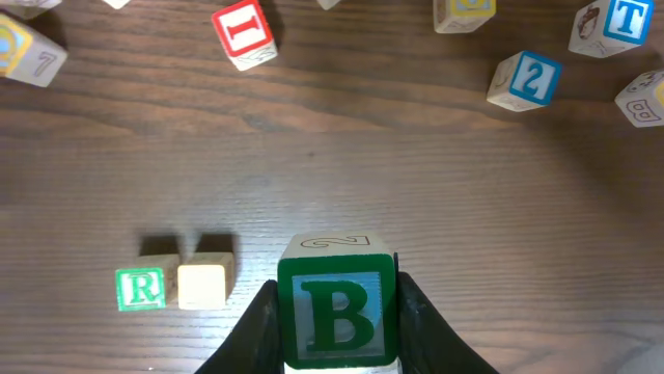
To grasp the cube @ (524, 82), the gripper must open about 3.9 cm.
The depth at the cube @ (524, 82) is 22.1 cm.
